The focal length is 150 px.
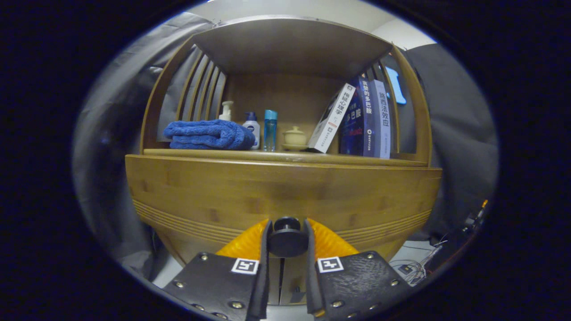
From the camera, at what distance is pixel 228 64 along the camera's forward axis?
1.265 ft

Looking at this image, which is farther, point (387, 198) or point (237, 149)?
point (237, 149)

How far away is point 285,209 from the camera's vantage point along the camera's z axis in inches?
6.58

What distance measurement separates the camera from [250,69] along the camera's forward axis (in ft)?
1.465

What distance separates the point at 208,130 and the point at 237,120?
0.324 m

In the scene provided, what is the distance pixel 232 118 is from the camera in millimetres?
510

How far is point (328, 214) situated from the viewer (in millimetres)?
172

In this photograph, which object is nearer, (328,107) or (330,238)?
(330,238)

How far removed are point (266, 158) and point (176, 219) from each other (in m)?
0.181

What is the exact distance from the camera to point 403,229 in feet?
0.620

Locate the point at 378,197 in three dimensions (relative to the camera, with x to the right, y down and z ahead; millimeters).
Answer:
(127, 50, 175)

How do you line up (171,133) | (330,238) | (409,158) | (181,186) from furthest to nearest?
(409,158) > (171,133) > (181,186) > (330,238)

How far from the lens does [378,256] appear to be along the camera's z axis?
63mm

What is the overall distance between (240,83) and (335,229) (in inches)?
25.46

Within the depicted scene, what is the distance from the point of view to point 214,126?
0.225 metres

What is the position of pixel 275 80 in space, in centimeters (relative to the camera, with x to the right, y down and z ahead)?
(-5.5, -40.5, 49.8)

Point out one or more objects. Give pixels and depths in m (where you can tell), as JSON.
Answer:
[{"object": "countertop", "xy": [285, 157], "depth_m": 0.167}, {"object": "small lidded cup", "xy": [295, 137], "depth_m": 0.422}, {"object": "roof shelf", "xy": [290, 47]}, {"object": "folded blue towel", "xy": [207, 135], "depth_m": 0.226}, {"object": "round dark knob", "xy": [287, 238], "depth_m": 0.111}]

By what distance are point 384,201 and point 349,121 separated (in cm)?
34.5
